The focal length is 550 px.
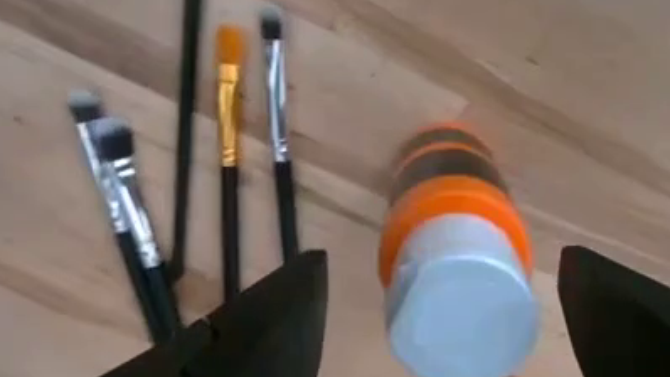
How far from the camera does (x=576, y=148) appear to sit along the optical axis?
17.6cm

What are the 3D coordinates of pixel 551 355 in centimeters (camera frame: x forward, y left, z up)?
(20.1, -8.3, -6.4)

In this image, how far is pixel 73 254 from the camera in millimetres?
218

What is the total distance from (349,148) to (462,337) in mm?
103

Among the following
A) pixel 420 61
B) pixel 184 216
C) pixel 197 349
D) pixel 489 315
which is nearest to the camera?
pixel 197 349

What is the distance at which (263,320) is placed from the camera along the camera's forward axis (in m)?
0.075

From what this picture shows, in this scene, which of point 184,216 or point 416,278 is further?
point 184,216

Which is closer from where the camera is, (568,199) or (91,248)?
(568,199)

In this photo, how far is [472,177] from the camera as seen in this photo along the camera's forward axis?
0.124 m

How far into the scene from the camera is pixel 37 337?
23.2 cm

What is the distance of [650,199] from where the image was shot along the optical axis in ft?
0.583

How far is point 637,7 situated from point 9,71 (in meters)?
0.210

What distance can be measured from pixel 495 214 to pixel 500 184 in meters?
0.026

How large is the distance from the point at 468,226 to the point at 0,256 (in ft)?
0.636

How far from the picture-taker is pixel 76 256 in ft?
0.713

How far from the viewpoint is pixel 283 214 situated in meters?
0.196

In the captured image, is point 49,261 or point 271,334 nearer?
point 271,334

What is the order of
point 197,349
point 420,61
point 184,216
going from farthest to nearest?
point 184,216 > point 420,61 > point 197,349

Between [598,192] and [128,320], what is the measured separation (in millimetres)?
183

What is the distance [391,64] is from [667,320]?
0.417 feet

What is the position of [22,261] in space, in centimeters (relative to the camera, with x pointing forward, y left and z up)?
(22.2, 11.7, -2.8)

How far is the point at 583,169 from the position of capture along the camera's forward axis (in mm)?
178

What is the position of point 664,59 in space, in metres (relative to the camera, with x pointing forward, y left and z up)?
(0.163, -0.107, 0.042)
